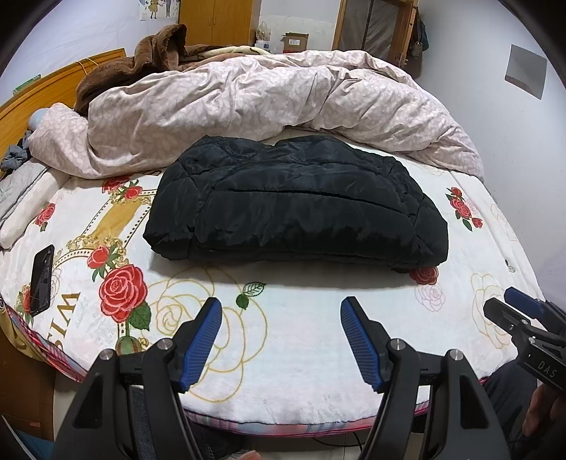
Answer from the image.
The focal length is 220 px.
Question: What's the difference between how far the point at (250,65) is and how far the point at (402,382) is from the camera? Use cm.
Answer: It's 42.4 centimetres deeper.

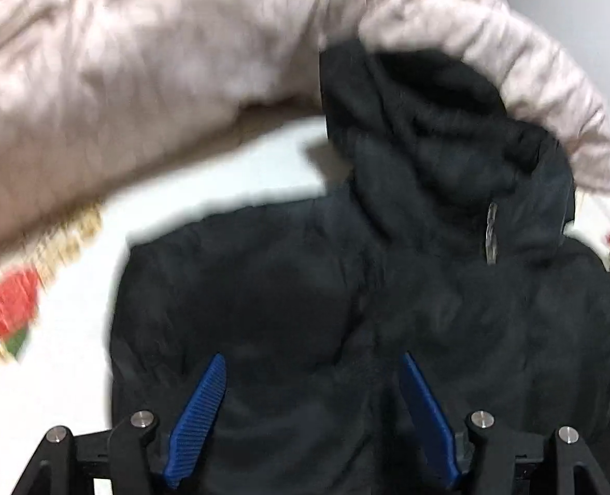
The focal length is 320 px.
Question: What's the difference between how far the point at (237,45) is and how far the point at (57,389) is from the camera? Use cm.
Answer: It's 10.6 centimetres deeper.

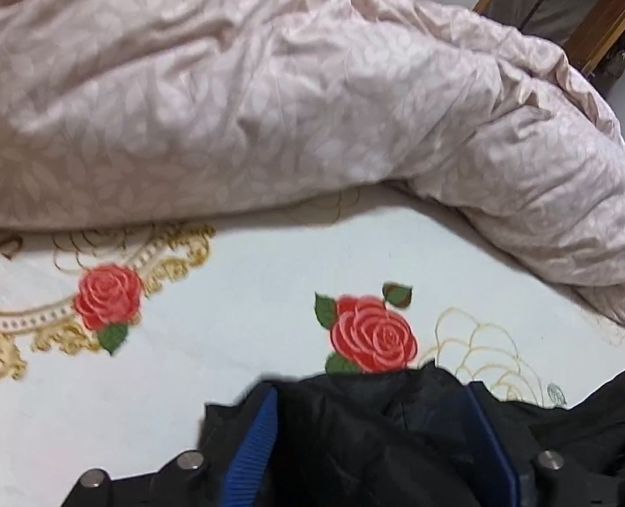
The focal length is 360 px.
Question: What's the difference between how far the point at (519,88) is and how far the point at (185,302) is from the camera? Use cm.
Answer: It's 11.5 centimetres deeper.

